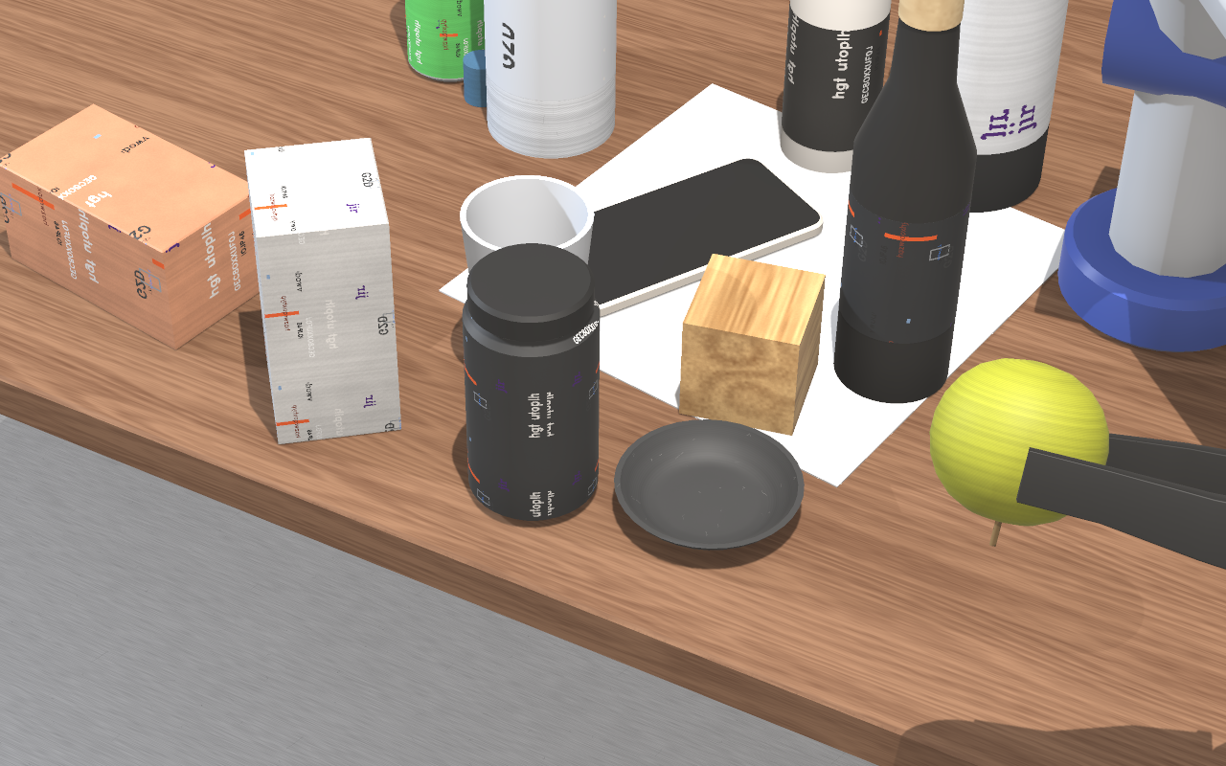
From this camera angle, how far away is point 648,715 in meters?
2.17

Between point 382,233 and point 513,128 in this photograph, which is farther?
point 513,128

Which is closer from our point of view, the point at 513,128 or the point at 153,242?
the point at 153,242

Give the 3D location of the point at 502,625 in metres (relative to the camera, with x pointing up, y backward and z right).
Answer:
(-0.228, -2.256, -0.104)

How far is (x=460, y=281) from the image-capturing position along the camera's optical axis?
1.31 m

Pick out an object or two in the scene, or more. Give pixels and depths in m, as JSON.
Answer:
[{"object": "bottle", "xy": [907, 216], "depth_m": 1.157}, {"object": "jar", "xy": [532, 381], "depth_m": 1.100}]

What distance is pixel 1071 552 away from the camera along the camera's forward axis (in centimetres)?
115.3

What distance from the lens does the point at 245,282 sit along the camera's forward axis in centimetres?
128.5

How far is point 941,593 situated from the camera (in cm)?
113.1

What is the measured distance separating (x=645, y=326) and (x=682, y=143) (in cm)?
17.3

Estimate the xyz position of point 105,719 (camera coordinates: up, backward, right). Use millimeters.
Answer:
(-303, -2161, -457)

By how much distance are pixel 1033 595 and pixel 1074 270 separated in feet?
0.73

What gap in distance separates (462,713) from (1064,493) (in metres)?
1.39

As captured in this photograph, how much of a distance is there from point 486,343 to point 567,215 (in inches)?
5.41

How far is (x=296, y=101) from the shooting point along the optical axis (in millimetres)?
1441

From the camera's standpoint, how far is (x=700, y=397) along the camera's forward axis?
3.987 ft

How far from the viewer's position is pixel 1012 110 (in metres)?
1.32

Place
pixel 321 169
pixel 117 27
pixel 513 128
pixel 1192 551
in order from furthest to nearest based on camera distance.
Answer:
pixel 117 27
pixel 513 128
pixel 321 169
pixel 1192 551
